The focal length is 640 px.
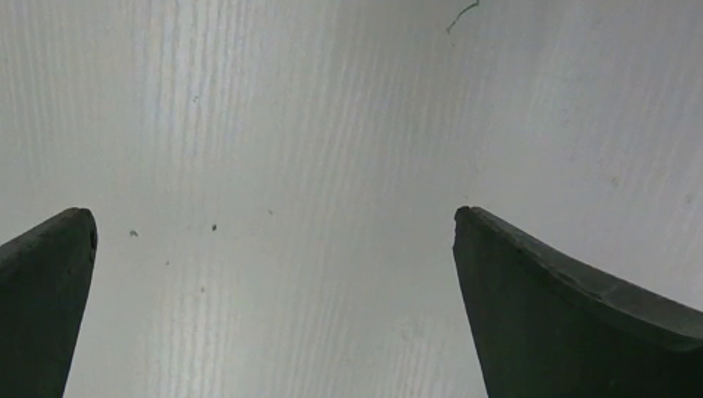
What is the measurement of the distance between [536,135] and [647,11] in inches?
2.11

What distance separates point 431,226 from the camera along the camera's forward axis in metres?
0.261

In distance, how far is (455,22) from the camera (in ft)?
0.717

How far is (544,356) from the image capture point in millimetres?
106

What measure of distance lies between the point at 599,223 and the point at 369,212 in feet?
0.280

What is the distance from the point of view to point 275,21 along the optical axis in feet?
0.740

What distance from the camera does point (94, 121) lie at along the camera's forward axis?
0.258 m

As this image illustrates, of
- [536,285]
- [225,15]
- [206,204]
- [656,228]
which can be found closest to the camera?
[536,285]

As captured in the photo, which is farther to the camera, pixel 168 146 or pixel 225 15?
pixel 168 146

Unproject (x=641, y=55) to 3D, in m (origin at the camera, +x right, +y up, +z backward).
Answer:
(0.094, 0.048, -0.217)

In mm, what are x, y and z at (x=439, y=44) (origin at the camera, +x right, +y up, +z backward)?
(30, 54, -223)

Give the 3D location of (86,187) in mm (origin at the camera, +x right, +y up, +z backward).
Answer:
(-120, 5, -275)

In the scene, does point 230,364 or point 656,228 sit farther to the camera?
point 230,364

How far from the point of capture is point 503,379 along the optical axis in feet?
0.411

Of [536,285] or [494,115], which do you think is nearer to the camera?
[536,285]

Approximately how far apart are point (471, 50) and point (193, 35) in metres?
0.102

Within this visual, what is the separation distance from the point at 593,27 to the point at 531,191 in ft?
0.210

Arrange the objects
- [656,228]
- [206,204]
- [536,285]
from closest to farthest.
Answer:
[536,285] → [656,228] → [206,204]

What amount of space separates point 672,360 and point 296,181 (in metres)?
0.195

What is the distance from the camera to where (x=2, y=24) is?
240mm

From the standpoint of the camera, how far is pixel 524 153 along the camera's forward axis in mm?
240

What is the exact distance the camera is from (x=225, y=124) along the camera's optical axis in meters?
0.250

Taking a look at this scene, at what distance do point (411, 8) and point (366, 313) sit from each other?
136 mm
